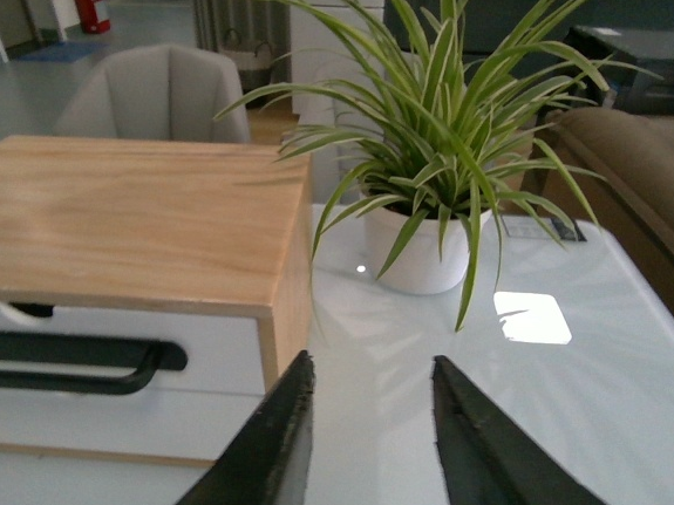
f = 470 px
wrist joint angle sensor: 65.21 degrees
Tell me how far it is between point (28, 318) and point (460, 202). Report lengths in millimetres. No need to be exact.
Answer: 476
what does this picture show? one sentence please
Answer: a robot gripper is pointed at a white table holding a potted plant with long striped leaves and a wooden box with a white drawer-like front.
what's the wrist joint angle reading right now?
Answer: it's reading 65.21 degrees.
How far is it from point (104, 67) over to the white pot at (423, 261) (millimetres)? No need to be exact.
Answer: 919
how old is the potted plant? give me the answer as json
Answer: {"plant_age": null, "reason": "can't tell the plant's age from a photo"}
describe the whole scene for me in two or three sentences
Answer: it's an indoor room with a shiny white table in front, seen from just behind two dark gripper fingers. on the table there's a light wood box with a white front and a black handle, plus a leafy green plant in a white pot. a light-coloured chair back and something brown and padded can be seen behind the table.
